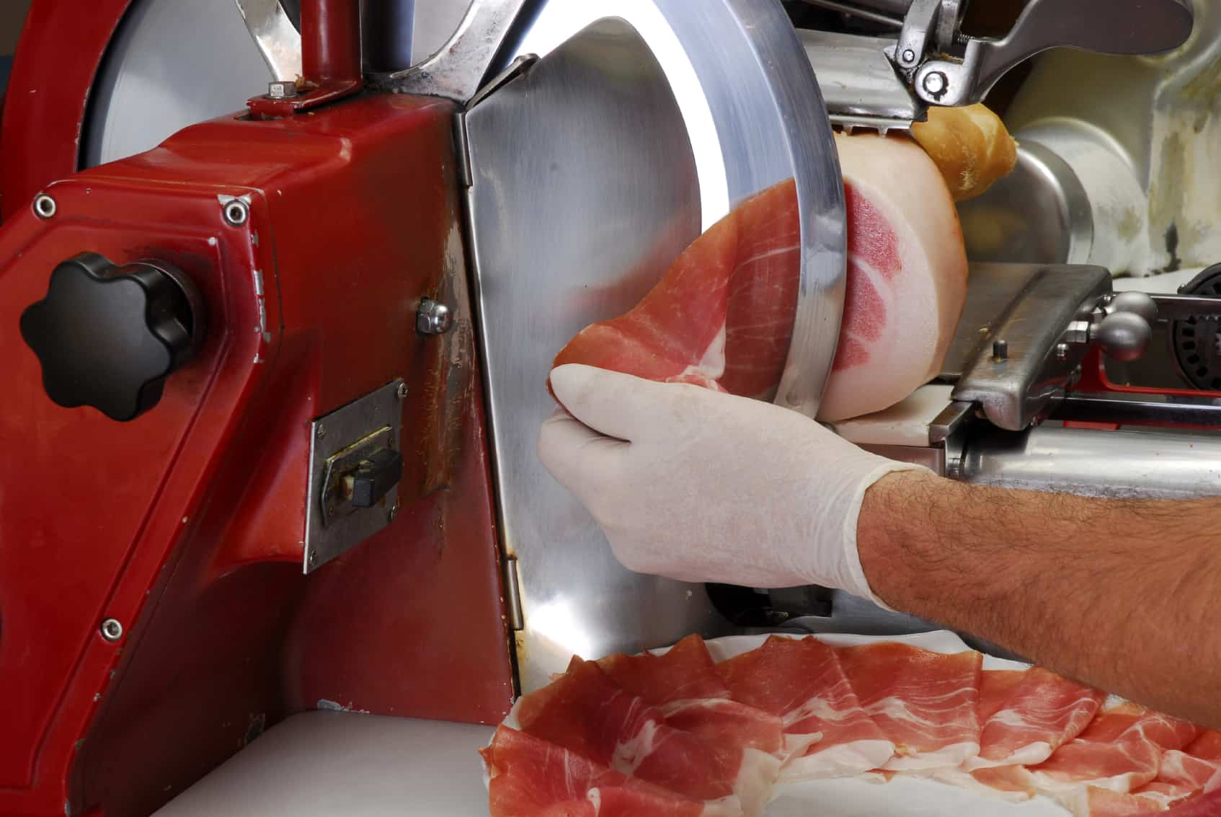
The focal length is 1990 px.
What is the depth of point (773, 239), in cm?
100.4
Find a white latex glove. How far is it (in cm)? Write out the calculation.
Position in the image: (711, 482)
Endpoints: (546, 424), (853, 533)
Apparent span = √((853 - 546)² + (533 - 424)²) = 326 px
Actual span ≈ 15.9 cm
Distance = focal length × actual span / apparent span = 1990 × 15.9 / 326 = 97.1 cm
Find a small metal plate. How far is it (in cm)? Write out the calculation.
Position in the image: (344, 446)
Endpoints: (320, 565), (381, 387)
Apparent span = √((381 - 320)² + (565 - 387)²) = 188 px
Actual span ≈ 8.9 cm
Distance = focal length × actual span / apparent span = 1990 × 8.9 / 188 = 94.2 cm
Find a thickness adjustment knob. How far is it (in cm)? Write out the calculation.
Position in the image: (112, 332)
Endpoints: (40, 359), (200, 301)
Apparent span = √((200 - 40)² + (359 - 301)²) = 170 px
Actual span ≈ 7.4 cm
Distance = focal length × actual span / apparent span = 1990 × 7.4 / 170 = 86.6 cm
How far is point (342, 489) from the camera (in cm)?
93.9
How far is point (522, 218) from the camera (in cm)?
102.3
